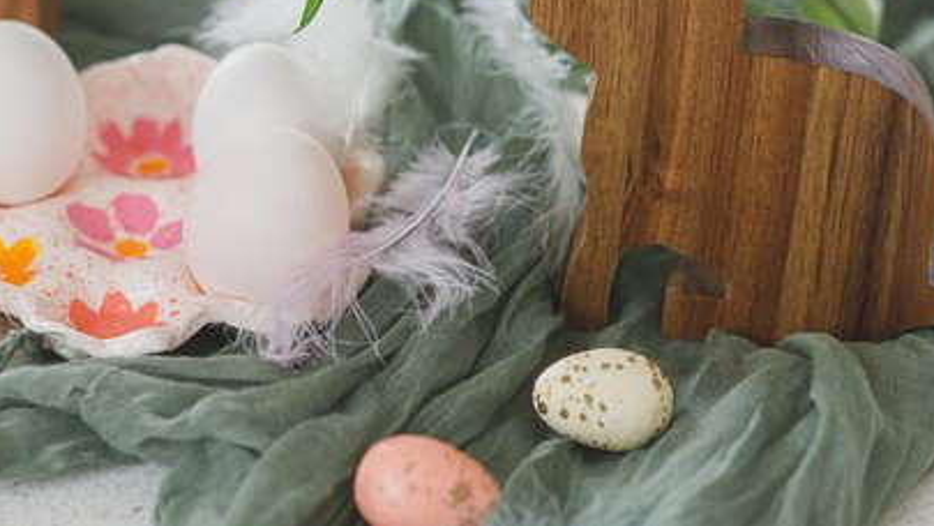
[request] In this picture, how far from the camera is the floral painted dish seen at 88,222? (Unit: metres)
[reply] 0.916 metres
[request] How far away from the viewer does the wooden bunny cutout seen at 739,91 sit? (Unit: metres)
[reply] 0.828 metres
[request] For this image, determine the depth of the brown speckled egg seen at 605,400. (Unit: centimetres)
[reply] 81.3 centimetres
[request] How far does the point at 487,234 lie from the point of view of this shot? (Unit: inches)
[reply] 34.7 inches
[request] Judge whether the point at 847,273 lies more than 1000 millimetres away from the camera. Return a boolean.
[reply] False
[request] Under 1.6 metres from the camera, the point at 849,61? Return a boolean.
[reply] True
